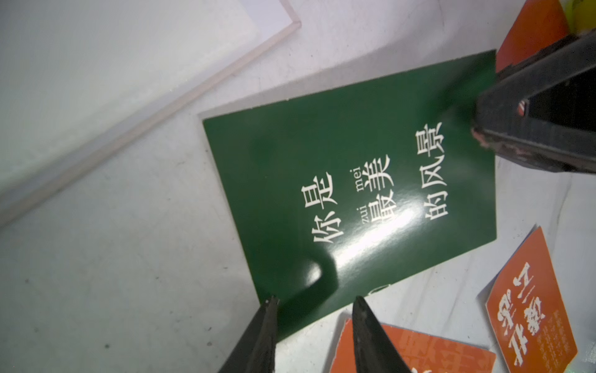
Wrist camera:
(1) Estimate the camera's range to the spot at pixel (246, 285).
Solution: ~0.092 m
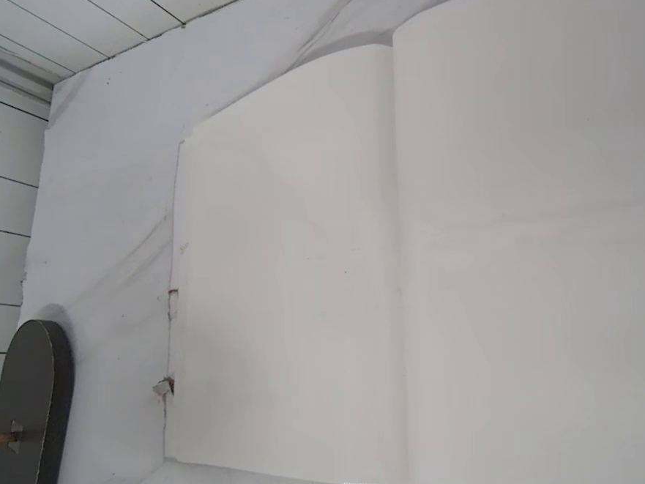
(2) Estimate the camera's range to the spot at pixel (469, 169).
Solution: ~0.263 m
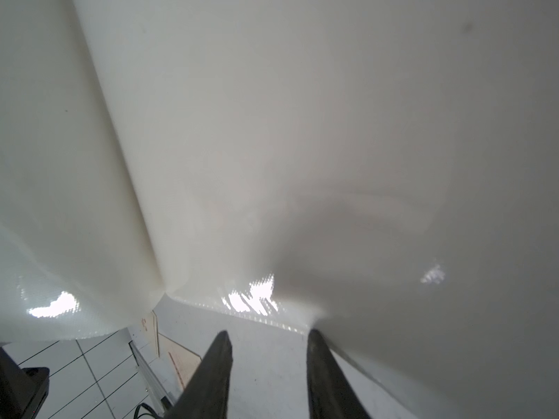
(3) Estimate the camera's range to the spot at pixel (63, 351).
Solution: ~0.497 m
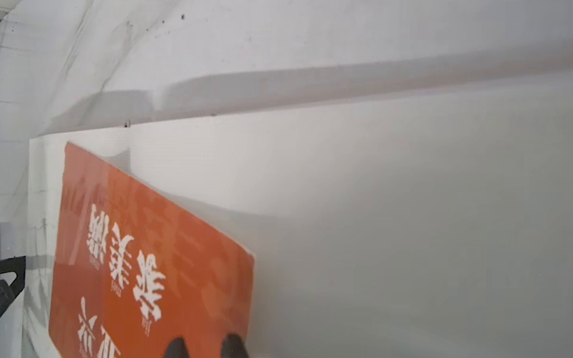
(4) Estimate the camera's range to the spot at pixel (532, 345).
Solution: ~0.078 m
